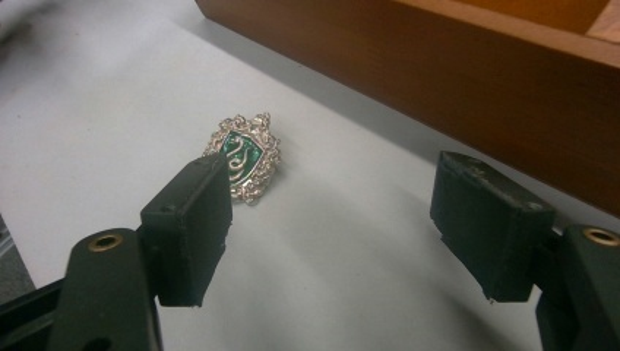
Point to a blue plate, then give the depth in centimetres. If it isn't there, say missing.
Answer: missing
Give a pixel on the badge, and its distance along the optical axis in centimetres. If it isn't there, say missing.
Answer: (x=244, y=154), 13 centimeters
